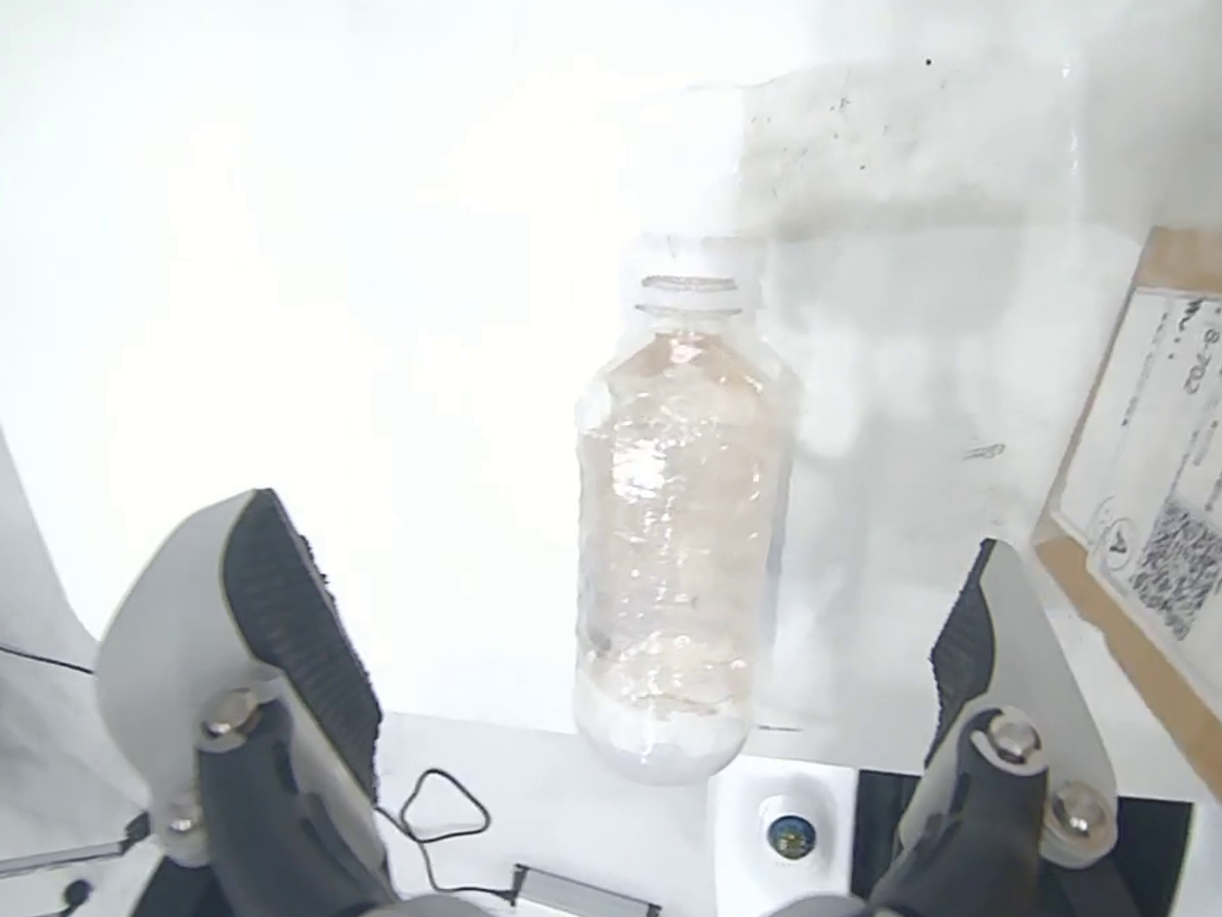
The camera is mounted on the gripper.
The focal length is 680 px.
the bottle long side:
17.2 cm.
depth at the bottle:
20.1 cm.
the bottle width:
6.5 cm.
